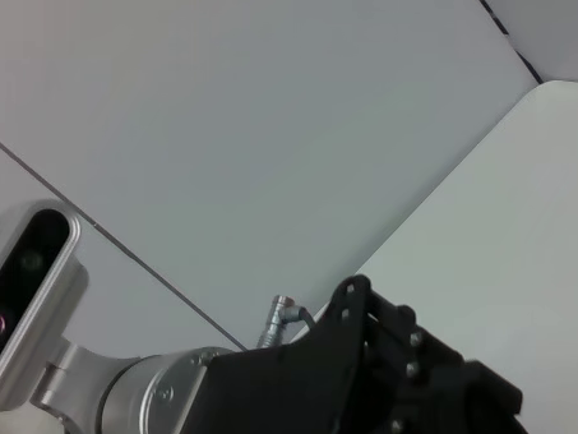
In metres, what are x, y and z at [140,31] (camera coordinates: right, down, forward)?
(-0.125, -0.158, 0.674)

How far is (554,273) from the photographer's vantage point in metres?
0.56

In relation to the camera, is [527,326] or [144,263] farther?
[144,263]

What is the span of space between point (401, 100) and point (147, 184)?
259mm

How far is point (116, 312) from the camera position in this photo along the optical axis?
2.378 feet

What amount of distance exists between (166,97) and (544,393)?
0.41 metres

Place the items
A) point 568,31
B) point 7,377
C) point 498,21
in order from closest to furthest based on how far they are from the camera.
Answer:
point 7,377 < point 568,31 < point 498,21

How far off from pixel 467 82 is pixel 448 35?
52 millimetres

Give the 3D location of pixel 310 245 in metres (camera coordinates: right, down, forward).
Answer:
(0.022, 0.029, 0.768)

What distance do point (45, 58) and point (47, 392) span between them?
44.9 centimetres

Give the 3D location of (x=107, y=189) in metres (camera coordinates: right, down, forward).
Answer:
(-0.159, -0.024, 0.696)

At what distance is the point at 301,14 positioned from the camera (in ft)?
2.34

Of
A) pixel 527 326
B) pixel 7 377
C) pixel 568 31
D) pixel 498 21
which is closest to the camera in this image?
pixel 7 377

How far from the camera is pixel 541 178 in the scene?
652 millimetres

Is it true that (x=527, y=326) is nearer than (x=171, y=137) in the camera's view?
Yes

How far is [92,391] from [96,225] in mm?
443

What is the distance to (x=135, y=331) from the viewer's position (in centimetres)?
73.5

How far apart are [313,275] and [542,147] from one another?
0.26 m

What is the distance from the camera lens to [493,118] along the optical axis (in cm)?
79.6

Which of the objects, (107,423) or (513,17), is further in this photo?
(513,17)

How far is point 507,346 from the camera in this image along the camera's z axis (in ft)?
1.76

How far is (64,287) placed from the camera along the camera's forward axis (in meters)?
0.26

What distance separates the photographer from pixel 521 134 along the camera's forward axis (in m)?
0.73
